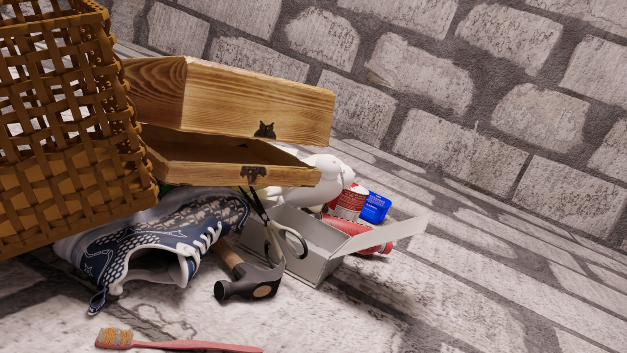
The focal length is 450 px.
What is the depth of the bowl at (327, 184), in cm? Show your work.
Edge pixels: (316, 154), (316, 212)
Physical span across the line of sight ≈ 14.0 cm
Span in the image = 212 − 154 = 58 px
Distance from the camera = focal length × physical span ÷ span in the image = 450 × 14.0 ÷ 58 = 108.6 cm
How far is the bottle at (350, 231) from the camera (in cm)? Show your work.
Edge pixels: (314, 216), (392, 243)
Physical span across the line of sight ≈ 17.3 cm
Span in the image = √((392 − 314)² + (243 − 216)²) = 83 px
Distance from the camera = focal length × physical span ÷ span in the image = 450 × 17.3 ÷ 83 = 93.8 cm
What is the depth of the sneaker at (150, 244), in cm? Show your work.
Edge pixels: (91, 278), (250, 205)
Physical span across the line of sight ≈ 23.1 cm
Span in the image = √((250 − 91)² + (278 − 205)²) = 175 px
Distance from the camera = focal length × physical span ÷ span in the image = 450 × 23.1 ÷ 175 = 59.4 cm
